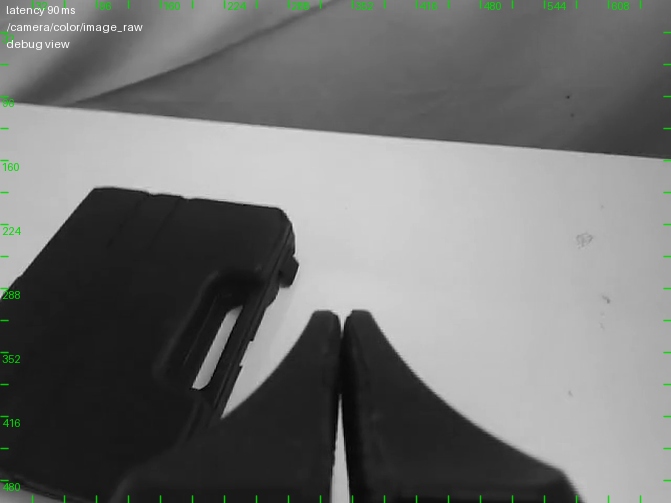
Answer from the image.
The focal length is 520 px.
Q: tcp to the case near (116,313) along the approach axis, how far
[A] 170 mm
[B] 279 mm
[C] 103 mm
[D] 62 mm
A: B
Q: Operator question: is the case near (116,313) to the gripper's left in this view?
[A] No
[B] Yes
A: B
